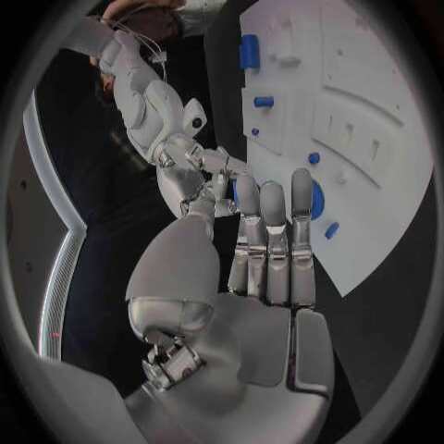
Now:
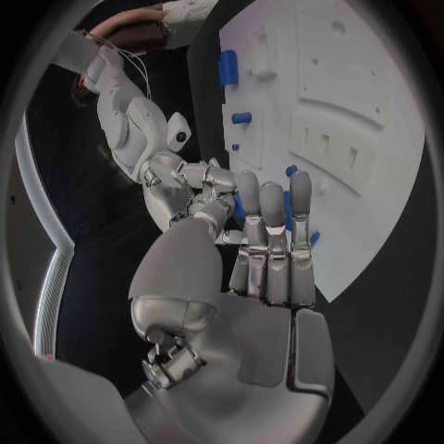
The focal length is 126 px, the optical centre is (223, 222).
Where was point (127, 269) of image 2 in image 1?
[139, 250]
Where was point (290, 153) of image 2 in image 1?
[313, 139]
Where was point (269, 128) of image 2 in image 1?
[292, 113]
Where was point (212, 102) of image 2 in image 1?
[231, 85]
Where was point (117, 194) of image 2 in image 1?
[130, 177]
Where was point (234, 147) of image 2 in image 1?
[254, 131]
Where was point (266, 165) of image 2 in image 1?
[287, 150]
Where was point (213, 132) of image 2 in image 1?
[231, 116]
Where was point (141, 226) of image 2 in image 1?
[154, 208]
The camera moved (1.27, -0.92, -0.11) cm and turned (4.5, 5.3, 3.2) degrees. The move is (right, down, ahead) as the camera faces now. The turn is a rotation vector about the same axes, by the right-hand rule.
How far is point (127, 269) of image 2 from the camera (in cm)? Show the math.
In image 1: (139, 250)
Lens distortion: too large to triangulate
Depth by eye: about 76.9 cm
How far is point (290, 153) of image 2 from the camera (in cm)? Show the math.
In image 1: (313, 139)
Lens distortion: too large to triangulate
Depth by eye: about 16.9 cm
